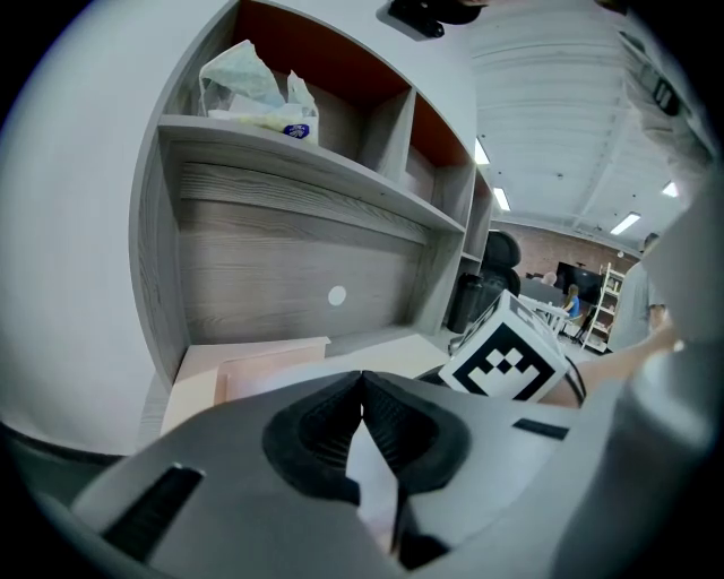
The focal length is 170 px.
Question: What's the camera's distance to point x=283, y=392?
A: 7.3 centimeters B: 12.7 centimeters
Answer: A: 7.3 centimeters

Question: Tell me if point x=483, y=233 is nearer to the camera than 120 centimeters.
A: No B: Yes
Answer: B: Yes

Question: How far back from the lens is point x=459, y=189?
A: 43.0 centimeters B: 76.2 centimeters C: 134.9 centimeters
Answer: A: 43.0 centimeters

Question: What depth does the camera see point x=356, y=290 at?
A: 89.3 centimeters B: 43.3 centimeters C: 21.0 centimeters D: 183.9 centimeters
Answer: B: 43.3 centimeters

